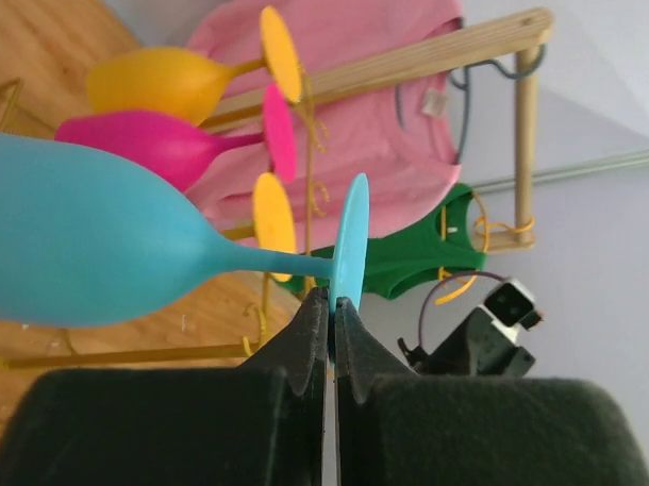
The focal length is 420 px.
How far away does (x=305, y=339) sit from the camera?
3.84 inches

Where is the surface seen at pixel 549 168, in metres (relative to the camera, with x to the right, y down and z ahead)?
(0.534, -0.177, 0.971)

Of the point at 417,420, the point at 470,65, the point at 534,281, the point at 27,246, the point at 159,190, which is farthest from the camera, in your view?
the point at 534,281

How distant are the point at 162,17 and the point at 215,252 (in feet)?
2.270

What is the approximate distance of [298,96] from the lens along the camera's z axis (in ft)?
1.212

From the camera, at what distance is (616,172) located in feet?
3.025

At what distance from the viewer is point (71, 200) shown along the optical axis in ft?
0.378

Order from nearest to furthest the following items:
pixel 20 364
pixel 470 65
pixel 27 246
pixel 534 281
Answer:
pixel 27 246, pixel 20 364, pixel 470 65, pixel 534 281

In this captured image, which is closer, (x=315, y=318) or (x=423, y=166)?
(x=315, y=318)

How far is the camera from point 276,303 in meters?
0.976

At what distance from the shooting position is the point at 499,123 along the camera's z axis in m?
0.872

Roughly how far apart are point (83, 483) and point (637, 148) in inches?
45.03

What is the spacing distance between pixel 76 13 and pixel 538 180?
958mm

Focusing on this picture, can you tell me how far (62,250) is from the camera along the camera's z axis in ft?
0.369

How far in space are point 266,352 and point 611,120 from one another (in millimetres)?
996

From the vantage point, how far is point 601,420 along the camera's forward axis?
0.032m

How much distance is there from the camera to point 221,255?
0.137 m

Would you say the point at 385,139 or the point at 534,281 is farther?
the point at 534,281

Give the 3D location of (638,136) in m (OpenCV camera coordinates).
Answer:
(0.670, -0.227, 0.865)

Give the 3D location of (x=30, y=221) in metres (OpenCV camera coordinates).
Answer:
(-0.078, -0.006, 0.110)

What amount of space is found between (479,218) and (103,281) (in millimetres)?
827

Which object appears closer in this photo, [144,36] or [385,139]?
[385,139]
